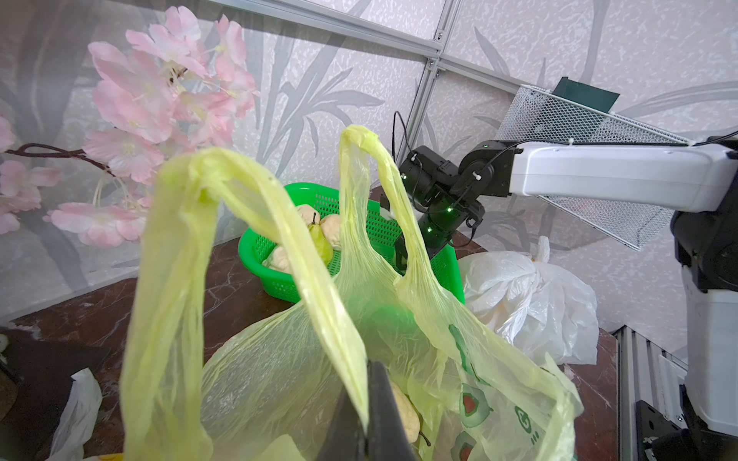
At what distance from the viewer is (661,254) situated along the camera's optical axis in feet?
1.843

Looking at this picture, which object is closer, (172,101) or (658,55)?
(172,101)

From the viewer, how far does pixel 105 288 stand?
0.397 m

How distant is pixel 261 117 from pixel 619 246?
83.1 cm

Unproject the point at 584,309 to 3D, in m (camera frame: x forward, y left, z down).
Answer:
(0.413, -0.347, 0.121)

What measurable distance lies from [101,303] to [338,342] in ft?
1.622

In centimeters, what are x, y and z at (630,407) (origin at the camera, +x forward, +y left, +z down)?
(46.6, -47.4, 30.2)

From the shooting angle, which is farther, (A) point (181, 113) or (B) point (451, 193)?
(B) point (451, 193)

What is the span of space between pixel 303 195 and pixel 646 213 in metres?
0.709

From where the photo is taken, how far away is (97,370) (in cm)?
32.0

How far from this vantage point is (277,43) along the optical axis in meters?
0.437

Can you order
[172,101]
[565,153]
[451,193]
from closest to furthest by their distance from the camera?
1. [172,101]
2. [565,153]
3. [451,193]

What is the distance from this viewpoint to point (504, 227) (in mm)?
765

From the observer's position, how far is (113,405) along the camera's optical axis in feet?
0.987

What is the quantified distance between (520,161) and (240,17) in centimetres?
43.7

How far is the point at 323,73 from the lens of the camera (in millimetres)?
531

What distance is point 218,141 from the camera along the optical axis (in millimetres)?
186
